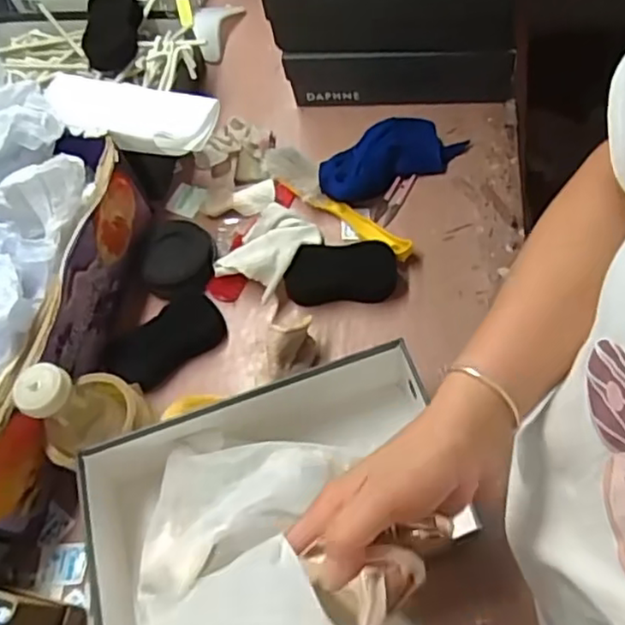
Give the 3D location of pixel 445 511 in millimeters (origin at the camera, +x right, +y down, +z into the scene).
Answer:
(76, 111, 383)

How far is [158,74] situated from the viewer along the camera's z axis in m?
0.848

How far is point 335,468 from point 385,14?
51.7cm

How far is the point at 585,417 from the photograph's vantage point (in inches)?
13.52

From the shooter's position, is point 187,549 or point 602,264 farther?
point 187,549

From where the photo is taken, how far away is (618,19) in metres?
1.148

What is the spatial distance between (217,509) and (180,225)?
13.19 inches

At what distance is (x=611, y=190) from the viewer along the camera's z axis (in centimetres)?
38.4

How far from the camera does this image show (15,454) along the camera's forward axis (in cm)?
62.5

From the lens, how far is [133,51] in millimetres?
835

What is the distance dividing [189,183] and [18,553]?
1.454 feet

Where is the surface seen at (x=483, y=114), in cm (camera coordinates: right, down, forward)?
(23.2, -26.9, 84.7)

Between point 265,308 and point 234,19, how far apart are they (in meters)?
0.504

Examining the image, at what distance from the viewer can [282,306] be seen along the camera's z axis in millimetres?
771

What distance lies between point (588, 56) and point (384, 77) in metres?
0.607

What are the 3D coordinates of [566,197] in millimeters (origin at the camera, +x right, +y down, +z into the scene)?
(168, -76, 414)

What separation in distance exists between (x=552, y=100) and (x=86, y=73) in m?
0.880

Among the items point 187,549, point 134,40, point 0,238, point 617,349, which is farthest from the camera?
point 134,40

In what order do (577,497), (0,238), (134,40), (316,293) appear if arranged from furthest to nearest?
(134,40)
(316,293)
(0,238)
(577,497)

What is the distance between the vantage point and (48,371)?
56.1 cm

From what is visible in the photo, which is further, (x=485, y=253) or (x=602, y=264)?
(x=485, y=253)

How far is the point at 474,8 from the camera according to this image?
2.365 feet

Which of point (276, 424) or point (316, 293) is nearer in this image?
point (276, 424)
